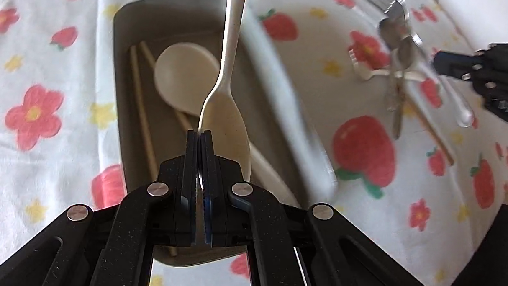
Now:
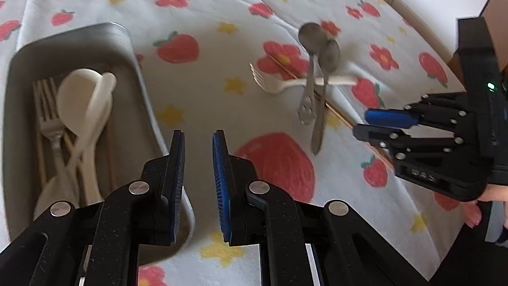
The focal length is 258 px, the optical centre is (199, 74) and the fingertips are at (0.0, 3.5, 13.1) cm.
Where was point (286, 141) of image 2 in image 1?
[375, 124]
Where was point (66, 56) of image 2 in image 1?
[170, 20]
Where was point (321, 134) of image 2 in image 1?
[399, 122]
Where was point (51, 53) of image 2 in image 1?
[154, 15]
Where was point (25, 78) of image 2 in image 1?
[124, 37]
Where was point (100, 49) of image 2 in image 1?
[209, 15]
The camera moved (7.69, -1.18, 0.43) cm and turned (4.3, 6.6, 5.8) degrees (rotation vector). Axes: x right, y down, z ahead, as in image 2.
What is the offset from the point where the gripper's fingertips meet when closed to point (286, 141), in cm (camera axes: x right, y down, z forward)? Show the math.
Match in image 1: (375, 124)
Lens distortion: too large to triangulate
Depth ≈ 22.5 cm
Right of the camera ≈ 8.1 cm
Down from the camera ≈ 6.2 cm
Offset = (right, down, depth) - fingertips = (8.1, 6.2, 22.5) - (0.0, 3.5, 13.1) = (8.1, 2.7, 9.4) cm
Would the fingertips close on that exact spot? no
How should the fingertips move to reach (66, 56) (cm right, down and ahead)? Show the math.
Match in image 1: (170, 20)
Lens distortion: too large to triangulate
Depth ≈ 23.8 cm
Right of the camera ≈ -13.5 cm
Down from the camera ≈ -1.8 cm
Offset = (right, down, depth) - fingertips = (-13.5, -1.8, 23.8) - (0.0, 3.5, 13.1) = (-13.5, -5.3, 10.7) cm
Would the fingertips close on that exact spot? no
